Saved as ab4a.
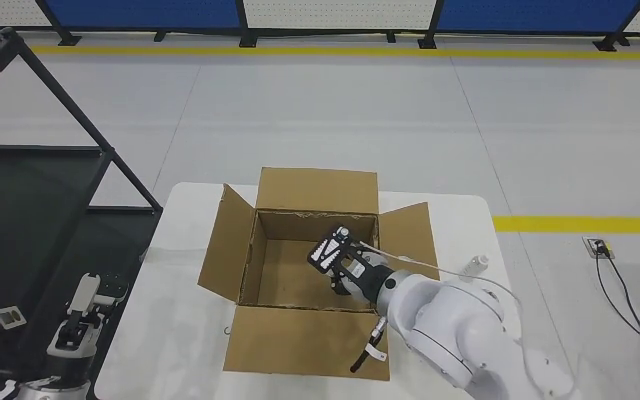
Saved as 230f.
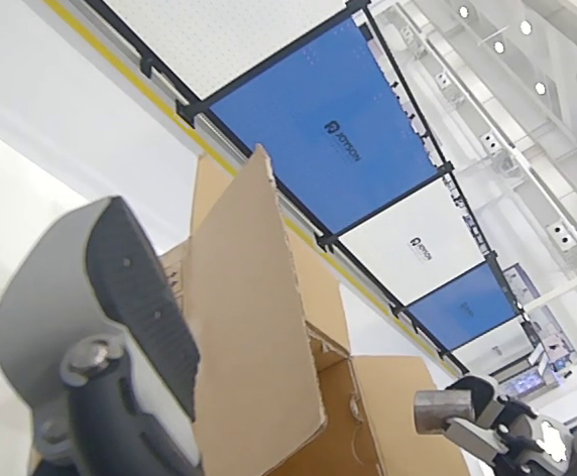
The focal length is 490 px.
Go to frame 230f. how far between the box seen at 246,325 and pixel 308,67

My estimate is 259 centimeters.

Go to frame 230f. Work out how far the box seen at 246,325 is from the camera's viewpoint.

Depth: 31 centimeters.

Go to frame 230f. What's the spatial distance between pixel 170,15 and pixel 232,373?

Looks like 243 centimeters.

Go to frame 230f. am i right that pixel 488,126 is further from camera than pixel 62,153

Yes.

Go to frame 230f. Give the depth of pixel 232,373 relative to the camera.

About 30 centimeters.

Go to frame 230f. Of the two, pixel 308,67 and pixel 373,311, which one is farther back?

I'd go with pixel 373,311.

